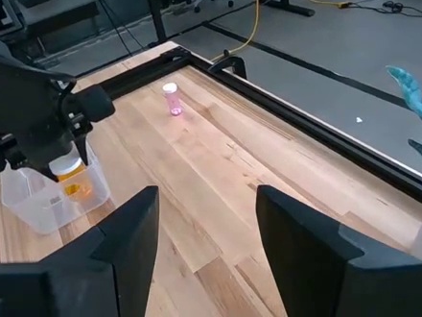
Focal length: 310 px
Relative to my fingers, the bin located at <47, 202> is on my left.
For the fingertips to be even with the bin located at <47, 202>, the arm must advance 0.29 meters.
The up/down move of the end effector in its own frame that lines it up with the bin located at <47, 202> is 0.18 meters down.
